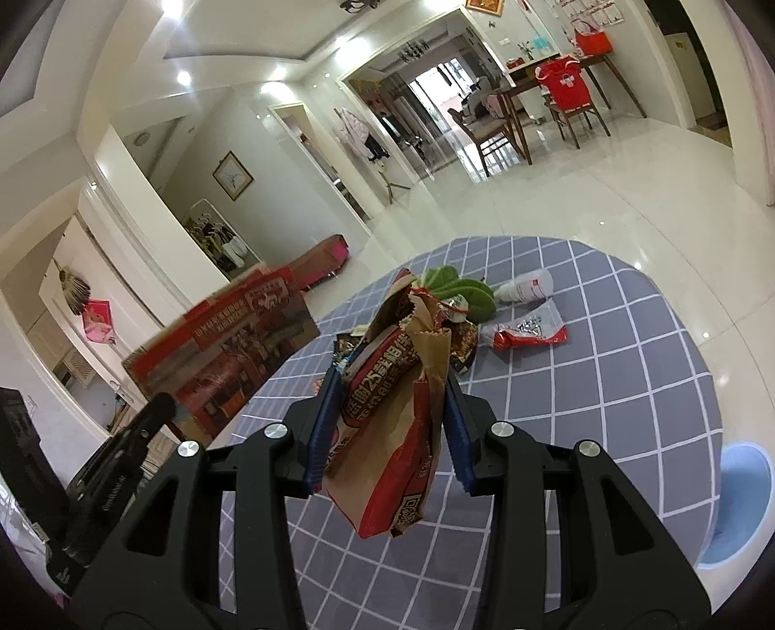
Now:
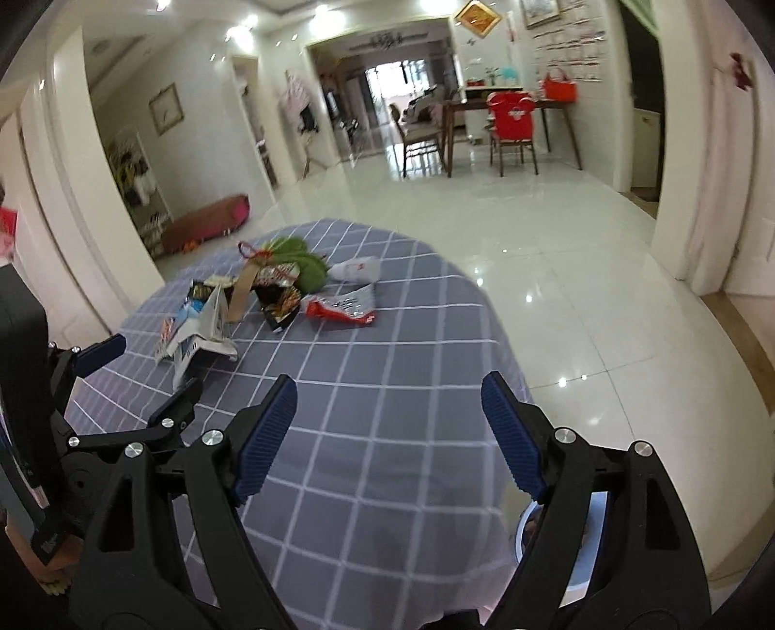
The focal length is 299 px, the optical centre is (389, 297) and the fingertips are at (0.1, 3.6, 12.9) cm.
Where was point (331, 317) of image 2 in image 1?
[522, 344]
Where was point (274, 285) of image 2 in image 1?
[447, 323]
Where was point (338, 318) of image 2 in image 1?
[531, 343]
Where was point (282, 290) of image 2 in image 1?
[456, 326]
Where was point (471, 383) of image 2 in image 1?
[683, 377]
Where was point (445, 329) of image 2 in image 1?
[637, 328]
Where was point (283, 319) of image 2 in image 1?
[467, 357]
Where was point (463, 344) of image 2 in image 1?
[663, 339]
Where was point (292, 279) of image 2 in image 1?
[464, 313]
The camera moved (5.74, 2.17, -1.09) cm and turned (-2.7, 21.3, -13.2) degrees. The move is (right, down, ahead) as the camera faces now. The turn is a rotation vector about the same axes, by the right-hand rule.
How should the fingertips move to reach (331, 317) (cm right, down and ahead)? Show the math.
In image 1: (522, 344)
Lens distortion: too large to triangulate
Estimated depth ≈ 24.4 cm
Right of the camera = (x - centre x) × depth / focal length = (331 - 389) × 24.4 / 299 = -4.7 cm
Down from the camera = (y - centre y) × depth / focal length = (317 - 297) × 24.4 / 299 = 1.6 cm
From the fingertips = (right, down, depth) - fingertips = (-4.7, 1.6, 24.4) - (0.1, 3.6, 12.9) = (-4.8, -2.0, 11.5) cm
Between the fingers? no
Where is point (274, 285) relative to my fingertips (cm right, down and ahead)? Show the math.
In image 1: (447, 323)
Lens distortion: too large to triangulate
Estimated depth ≈ 26.0 cm
Right of the camera ≈ -10.6 cm
Down from the camera ≈ -1.1 cm
From the fingertips = (right, down, depth) - fingertips = (-10.6, -1.1, 26.0) - (0.1, 3.6, 12.9) = (-10.7, -4.7, 13.1) cm
Between the fingers? no
